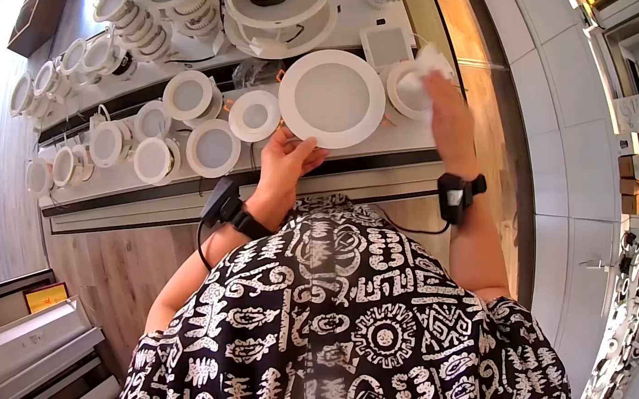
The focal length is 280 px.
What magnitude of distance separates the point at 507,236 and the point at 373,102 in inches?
60.67

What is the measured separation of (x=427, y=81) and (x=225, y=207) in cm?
34.3

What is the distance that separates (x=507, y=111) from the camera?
137.4 cm

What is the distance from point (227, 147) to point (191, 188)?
0.15 m

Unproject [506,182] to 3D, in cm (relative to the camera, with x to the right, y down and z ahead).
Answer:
(111.5, -9.5, 141.0)

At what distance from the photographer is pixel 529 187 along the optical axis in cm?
139.6

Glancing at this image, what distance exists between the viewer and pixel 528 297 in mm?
1434

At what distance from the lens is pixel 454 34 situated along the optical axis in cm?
137.8

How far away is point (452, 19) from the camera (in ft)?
4.46

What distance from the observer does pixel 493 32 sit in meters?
1.34

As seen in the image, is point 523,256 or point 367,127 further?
point 523,256

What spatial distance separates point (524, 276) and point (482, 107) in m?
1.13

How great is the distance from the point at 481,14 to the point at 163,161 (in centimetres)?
199.3

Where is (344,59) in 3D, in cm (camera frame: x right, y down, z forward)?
(4.1, -22.8, 41.7)

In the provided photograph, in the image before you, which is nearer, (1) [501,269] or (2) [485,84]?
(1) [501,269]

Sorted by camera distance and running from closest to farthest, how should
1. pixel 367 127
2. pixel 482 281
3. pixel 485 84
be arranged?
pixel 482 281
pixel 367 127
pixel 485 84

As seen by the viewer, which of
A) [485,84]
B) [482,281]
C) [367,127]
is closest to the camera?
[482,281]

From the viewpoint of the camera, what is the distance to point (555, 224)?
3.931 feet

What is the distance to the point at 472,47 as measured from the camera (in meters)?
1.38

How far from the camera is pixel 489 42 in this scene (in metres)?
1.35

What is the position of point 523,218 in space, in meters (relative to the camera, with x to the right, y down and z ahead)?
(1.277, 0.123, 1.414)

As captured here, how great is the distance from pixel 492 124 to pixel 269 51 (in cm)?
146.1
